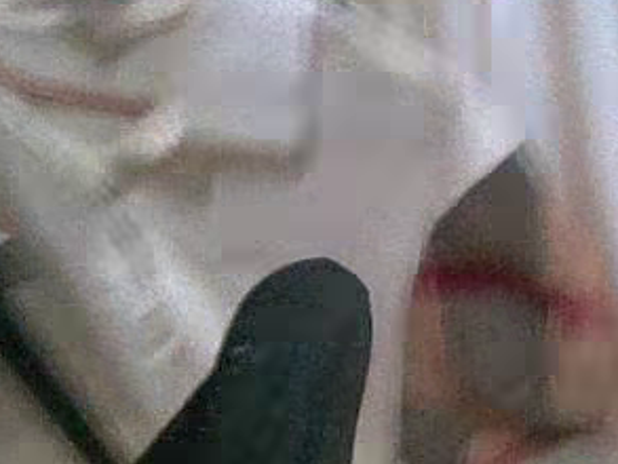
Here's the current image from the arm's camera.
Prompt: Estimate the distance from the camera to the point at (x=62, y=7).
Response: 365 mm

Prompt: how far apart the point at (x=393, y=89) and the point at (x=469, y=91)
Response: 27 mm

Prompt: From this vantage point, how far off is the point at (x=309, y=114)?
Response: 316 mm

